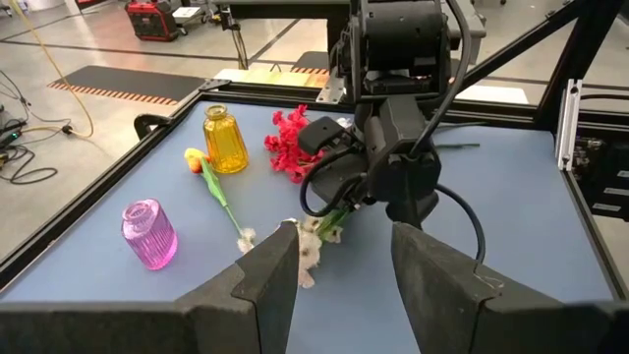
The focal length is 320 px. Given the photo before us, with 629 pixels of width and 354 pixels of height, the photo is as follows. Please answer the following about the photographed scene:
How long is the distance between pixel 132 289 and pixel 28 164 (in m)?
2.422

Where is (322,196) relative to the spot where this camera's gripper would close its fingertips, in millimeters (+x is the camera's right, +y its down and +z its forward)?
(-4, -2, 225)

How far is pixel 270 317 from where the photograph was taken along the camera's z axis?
0.068 m

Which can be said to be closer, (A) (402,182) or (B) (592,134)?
(A) (402,182)

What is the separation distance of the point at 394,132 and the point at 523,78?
2828 millimetres

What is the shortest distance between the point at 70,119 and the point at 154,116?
2.519 meters

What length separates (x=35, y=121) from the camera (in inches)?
99.49

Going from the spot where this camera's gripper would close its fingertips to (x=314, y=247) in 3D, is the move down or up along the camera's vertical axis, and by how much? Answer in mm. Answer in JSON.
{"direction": "down", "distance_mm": 64}

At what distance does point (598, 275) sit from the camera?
14.69 inches

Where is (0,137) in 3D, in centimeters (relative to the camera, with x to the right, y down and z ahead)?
(-233.6, -31.5, 232.6)

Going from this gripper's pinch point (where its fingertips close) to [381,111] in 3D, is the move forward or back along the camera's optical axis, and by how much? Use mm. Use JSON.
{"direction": "forward", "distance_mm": 156}

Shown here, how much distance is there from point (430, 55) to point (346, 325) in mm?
283

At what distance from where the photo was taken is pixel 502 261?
395 mm

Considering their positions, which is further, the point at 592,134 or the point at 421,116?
the point at 592,134

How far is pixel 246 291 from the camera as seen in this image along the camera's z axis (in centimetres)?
6.2

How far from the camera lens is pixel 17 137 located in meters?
2.366

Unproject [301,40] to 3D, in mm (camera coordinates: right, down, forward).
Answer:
(-177, -1528, 3486)

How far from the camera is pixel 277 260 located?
0.247 ft

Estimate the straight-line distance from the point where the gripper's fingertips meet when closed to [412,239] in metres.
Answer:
0.026

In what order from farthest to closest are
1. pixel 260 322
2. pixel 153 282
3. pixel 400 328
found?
pixel 153 282, pixel 400 328, pixel 260 322

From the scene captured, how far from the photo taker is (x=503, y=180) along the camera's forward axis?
0.499 metres

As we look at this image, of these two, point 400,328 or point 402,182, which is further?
point 400,328

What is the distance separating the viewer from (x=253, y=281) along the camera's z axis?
0.065 m

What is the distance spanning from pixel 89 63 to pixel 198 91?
3544mm

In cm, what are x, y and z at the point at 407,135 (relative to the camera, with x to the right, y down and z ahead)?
(6.6, -3.3, 23.3)

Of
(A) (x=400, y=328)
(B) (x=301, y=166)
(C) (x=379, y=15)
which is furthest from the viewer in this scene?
(B) (x=301, y=166)

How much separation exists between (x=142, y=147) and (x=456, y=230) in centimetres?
57.2
